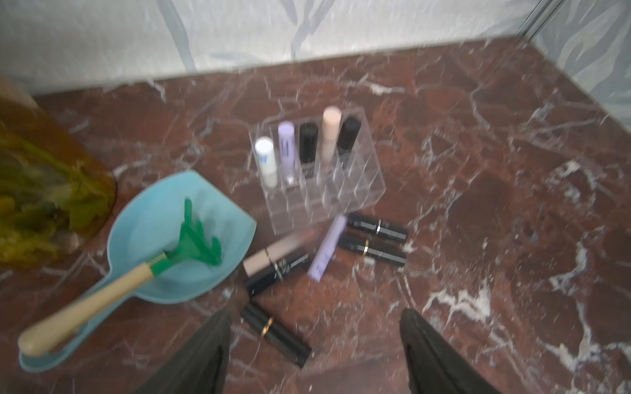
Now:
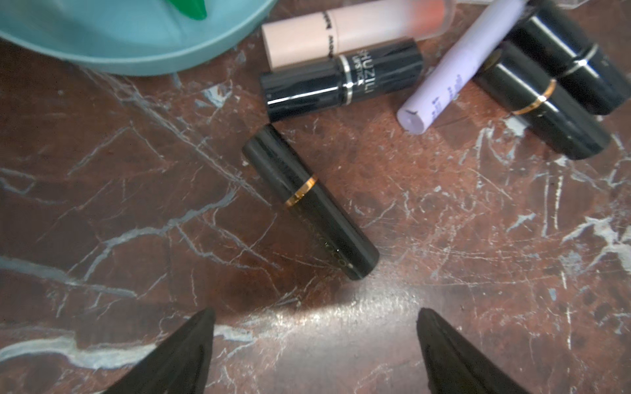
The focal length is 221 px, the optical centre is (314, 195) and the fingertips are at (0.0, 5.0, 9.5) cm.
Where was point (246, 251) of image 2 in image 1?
[246, 371]
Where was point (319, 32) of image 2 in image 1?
[264, 257]
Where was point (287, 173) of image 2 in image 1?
[260, 320]
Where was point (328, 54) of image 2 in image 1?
[270, 264]
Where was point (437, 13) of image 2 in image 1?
[309, 233]
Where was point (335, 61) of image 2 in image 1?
[272, 266]
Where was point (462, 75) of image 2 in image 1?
[327, 252]
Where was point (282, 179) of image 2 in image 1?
[259, 324]
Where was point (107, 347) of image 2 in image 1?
out of view
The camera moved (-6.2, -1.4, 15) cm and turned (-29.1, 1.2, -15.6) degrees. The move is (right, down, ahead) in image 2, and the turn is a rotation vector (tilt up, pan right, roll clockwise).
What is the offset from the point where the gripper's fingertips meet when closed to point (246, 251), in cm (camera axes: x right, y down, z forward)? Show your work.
Same point in image 1: (246, 371)
Lens distortion: small, but non-square pixels can throw off triangulation
Depth by eye ≈ 11.3 cm
Right of the camera ≈ -3.5 cm
Down from the camera ≈ 2.7 cm
From the fingertips = (right, down, depth) - fingertips = (-3.5, 2.7, 11.3) - (0.0, 5.0, 9.5) = (-3.5, -2.3, 1.8) cm
Between the fingers? no
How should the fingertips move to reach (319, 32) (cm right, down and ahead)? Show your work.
Same point in image 1: (264, 257)
Lens distortion: small, but non-square pixels can throw off triangulation
Depth by eye ≈ 9.5 cm
Right of the camera ≈ 0.2 cm
Down from the camera ≈ -6.6 cm
From the fingertips = (right, down, depth) - fingertips = (0.2, -6.6, 9.5) - (0.0, 5.0, 9.5) = (0.2, -11.6, 0.0) cm
Between the fingers? no
